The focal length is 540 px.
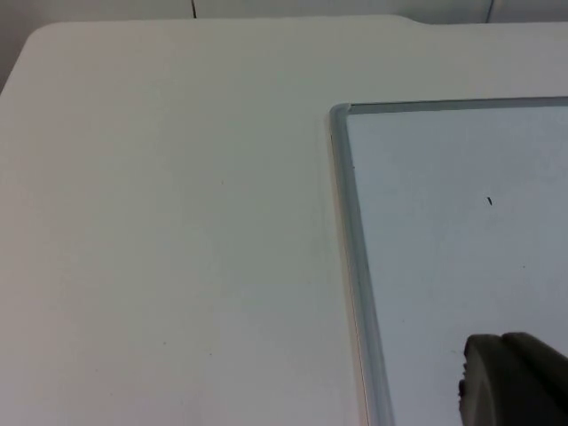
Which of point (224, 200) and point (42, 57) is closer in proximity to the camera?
point (224, 200)

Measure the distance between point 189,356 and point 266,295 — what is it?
0.253 feet

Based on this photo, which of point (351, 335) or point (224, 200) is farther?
point (224, 200)

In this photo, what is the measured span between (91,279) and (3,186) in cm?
14.8

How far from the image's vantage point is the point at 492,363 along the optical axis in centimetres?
10.2

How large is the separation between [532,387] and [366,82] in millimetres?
573

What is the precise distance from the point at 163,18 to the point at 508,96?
1.437 feet

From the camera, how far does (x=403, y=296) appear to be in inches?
17.40

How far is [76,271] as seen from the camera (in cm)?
45.6

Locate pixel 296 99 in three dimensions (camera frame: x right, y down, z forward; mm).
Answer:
(10, -138, 611)

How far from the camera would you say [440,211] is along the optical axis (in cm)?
50.2

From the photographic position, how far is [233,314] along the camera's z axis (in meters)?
0.43

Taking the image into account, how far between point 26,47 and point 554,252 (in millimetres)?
631

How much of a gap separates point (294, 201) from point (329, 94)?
17.0 cm

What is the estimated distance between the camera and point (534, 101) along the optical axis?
60.5 centimetres

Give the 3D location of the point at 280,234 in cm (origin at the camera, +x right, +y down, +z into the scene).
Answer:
(-0.6, 1.1, 48.4)

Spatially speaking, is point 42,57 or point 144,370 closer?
point 144,370

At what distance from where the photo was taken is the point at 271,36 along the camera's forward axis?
27.33 inches

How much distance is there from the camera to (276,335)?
1.375ft

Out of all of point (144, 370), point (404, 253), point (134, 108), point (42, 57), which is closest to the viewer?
point (144, 370)

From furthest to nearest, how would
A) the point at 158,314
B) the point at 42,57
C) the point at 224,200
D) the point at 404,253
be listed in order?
the point at 42,57, the point at 224,200, the point at 404,253, the point at 158,314

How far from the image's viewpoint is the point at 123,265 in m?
0.46

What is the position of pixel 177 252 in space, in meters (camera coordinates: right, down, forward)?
(-0.095, 0.026, 0.470)
